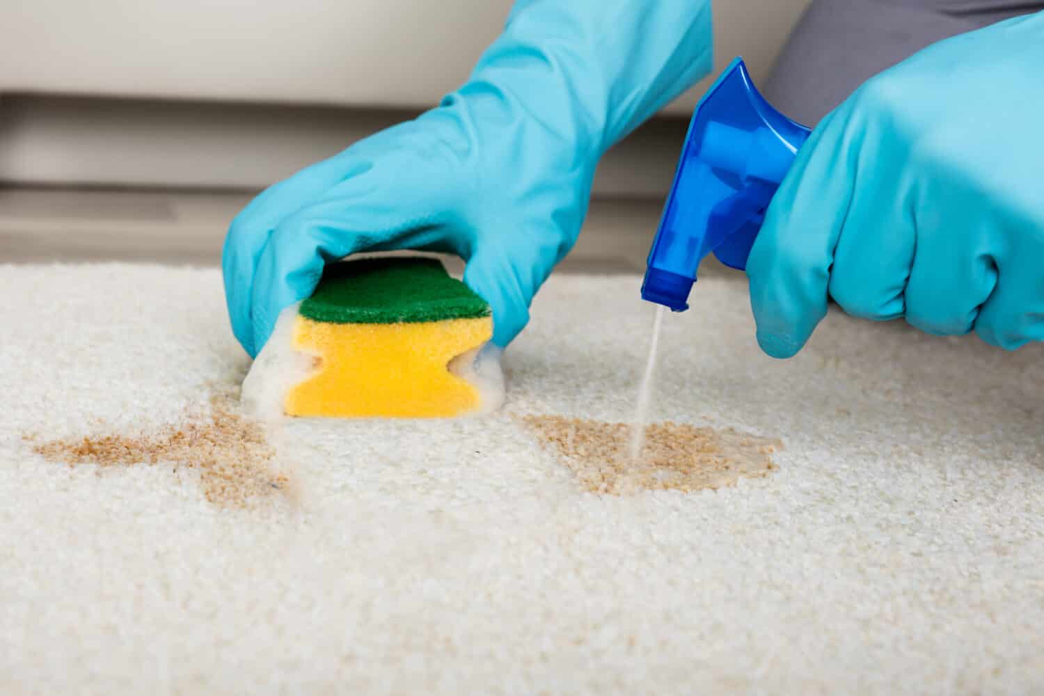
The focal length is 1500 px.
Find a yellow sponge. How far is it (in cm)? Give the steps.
Location: (379, 347)
Edge pixels: (252, 366), (492, 333)
Apparent size = √((492 - 252)² + (366 - 333)²) = 242 px
True size ≈ 8.5 cm
Depth = focal length × true size / apparent size = 1500 × 8.5 / 242 = 52.7 cm
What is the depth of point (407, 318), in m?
0.516
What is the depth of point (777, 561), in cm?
44.1
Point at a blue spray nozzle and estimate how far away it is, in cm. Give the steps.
Location: (720, 186)
Edge pixels: (667, 305), (759, 94)
Apparent size = √((759 - 667)² + (305 - 94)²) = 230 px
True size ≈ 7.4 cm
Depth = focal length × true size / apparent size = 1500 × 7.4 / 230 = 48.3 cm
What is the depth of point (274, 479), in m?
0.471
